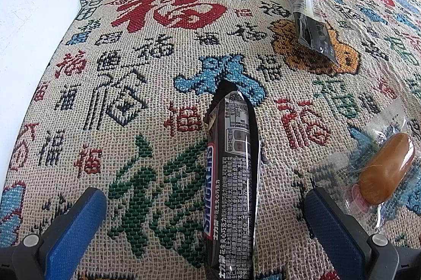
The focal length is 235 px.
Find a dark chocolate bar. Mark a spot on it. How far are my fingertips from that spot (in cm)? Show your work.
Where the fingertips would meet: pixel (203, 184), depth ≈ 13.1 cm
Dark chocolate bar: pixel (233, 188), depth ≈ 9.3 cm
Forward = object depth - fingertip depth = 9.3 - 13.1 = -3.8 cm
Right of the fingertips ≈ 1.2 cm
Down from the fingertips ≈ -0.8 cm
Straight-line distance = sqrt(forward^2 + right^2 + down^2) = sqrt((-3.8)^2 + 1.2^2 + (-0.8)^2) = 4.1 cm
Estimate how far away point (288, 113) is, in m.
0.14
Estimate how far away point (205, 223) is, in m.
0.09
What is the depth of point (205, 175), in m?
0.12
